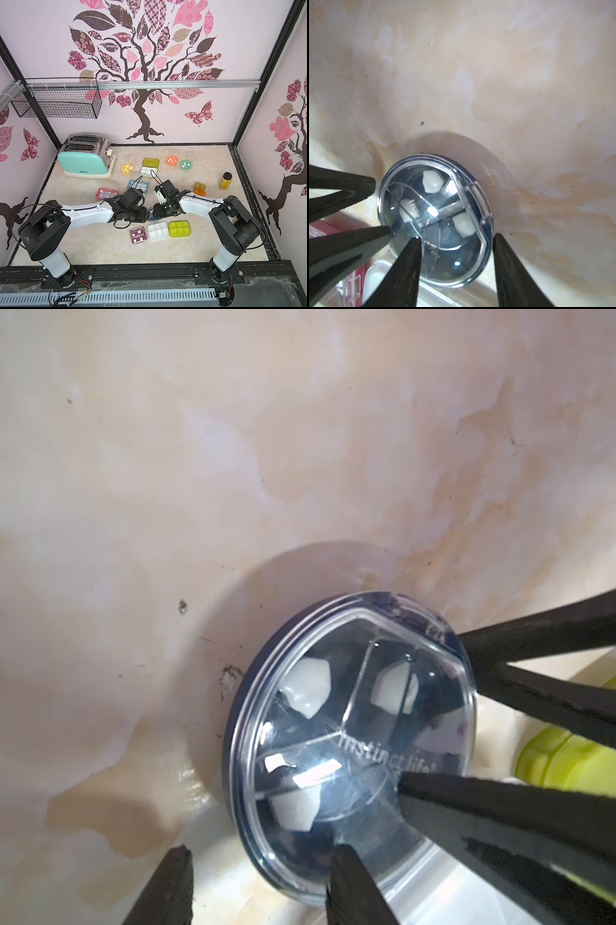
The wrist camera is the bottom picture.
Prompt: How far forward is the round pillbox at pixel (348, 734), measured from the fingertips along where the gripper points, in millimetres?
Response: 23 millimetres.

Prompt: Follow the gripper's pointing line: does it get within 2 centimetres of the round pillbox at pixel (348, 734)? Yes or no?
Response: No.

